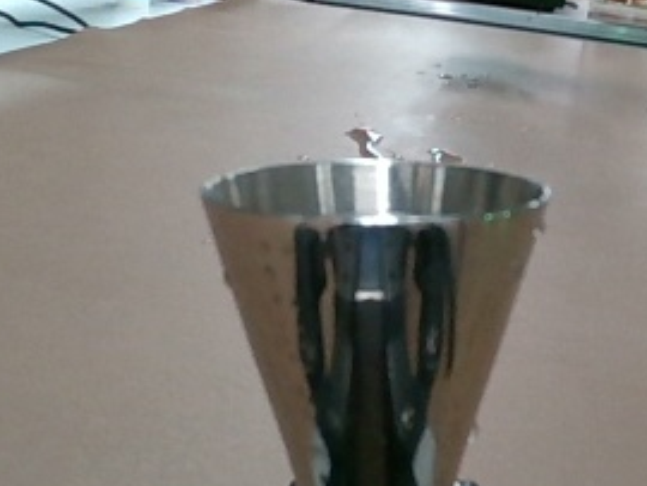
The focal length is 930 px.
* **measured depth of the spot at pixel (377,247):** 104 millimeters
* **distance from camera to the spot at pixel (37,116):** 720 millimeters
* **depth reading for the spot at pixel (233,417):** 331 millimeters
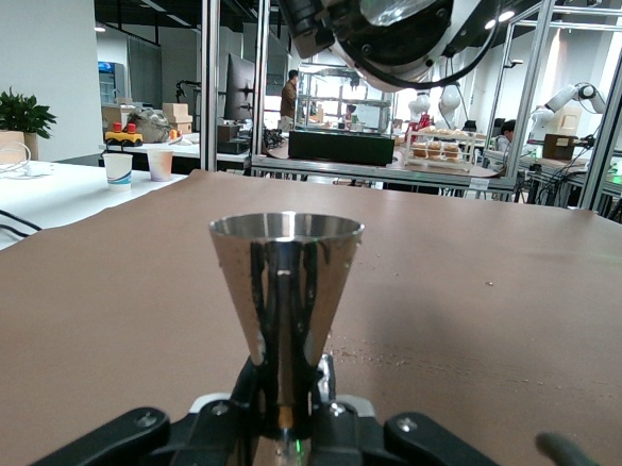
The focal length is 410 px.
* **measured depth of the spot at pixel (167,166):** 1190 millimeters
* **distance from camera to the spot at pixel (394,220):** 899 millimeters
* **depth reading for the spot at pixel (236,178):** 1244 millimeters
